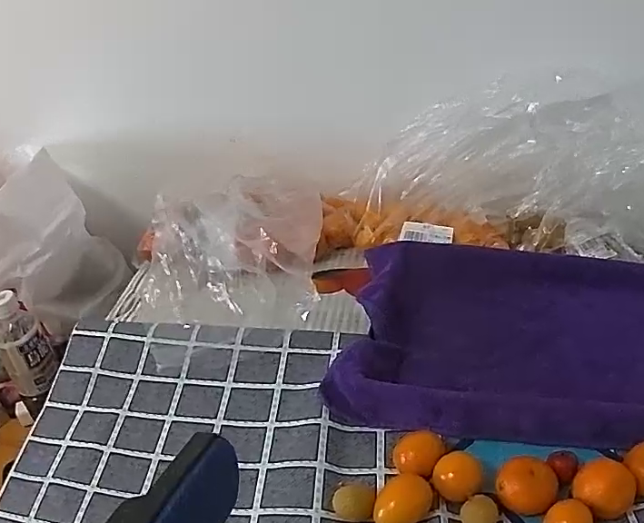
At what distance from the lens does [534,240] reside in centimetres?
54.5

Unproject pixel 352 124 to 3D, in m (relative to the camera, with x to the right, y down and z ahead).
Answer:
(0.032, -0.158, 0.637)

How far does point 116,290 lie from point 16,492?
0.361m

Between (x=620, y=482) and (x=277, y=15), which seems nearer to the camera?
(x=620, y=482)

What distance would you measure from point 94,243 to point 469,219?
461 millimetres

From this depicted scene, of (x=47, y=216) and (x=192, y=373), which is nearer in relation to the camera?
(x=192, y=373)

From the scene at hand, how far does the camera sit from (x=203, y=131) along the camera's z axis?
673 millimetres

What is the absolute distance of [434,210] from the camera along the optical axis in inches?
23.24

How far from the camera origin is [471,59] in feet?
1.887

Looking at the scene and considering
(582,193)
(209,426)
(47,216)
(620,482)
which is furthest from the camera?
(47,216)

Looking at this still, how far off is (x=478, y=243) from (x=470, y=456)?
0.884ft

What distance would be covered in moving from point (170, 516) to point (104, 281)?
65.8 centimetres

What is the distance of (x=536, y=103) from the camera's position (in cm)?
57.3

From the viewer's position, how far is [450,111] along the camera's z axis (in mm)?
573

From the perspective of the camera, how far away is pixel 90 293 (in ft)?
2.208

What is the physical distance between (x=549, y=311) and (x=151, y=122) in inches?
20.66

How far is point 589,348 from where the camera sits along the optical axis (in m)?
0.436

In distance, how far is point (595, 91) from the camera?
0.560 metres

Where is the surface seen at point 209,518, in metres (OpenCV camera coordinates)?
(-0.024, 0.047, 0.097)

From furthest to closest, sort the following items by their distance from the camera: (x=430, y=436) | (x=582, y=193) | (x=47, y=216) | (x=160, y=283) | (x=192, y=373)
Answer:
(x=47, y=216), (x=582, y=193), (x=160, y=283), (x=192, y=373), (x=430, y=436)

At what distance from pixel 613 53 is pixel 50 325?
0.728 m

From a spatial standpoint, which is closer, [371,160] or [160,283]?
[160,283]

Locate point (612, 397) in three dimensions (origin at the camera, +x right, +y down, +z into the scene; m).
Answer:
(0.223, 0.108, 0.384)
